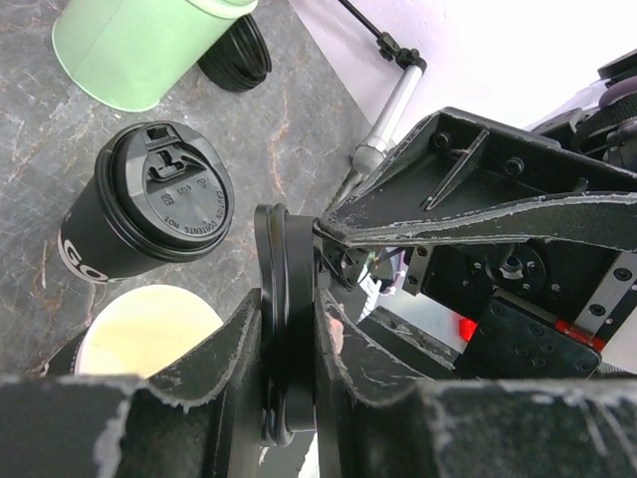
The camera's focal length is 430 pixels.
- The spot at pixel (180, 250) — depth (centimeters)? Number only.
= 24.6
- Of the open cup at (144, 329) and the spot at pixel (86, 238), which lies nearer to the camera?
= open cup at (144, 329)
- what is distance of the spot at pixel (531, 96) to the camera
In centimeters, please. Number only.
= 72.9
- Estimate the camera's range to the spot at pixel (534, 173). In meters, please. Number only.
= 0.168
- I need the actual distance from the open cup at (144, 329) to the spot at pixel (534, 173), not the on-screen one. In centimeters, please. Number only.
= 19.0
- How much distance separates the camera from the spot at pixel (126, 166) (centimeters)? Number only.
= 22.4
